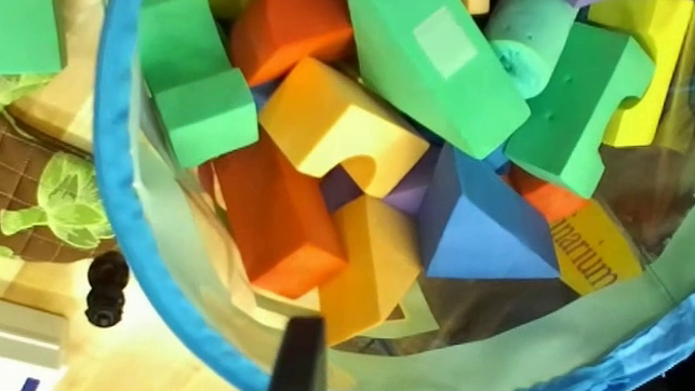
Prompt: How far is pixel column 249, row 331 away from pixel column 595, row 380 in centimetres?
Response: 18.4 cm.

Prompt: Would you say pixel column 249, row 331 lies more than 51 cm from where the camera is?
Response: No.

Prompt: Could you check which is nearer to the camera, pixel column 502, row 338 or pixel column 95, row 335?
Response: Pixel column 502, row 338.

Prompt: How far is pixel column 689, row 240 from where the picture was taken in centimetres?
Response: 40.6 cm.

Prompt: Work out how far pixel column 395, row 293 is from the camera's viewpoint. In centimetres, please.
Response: 40.0 cm.

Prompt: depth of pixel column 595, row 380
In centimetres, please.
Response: 40.3 cm.

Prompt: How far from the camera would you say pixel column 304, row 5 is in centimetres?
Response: 35.5 cm.

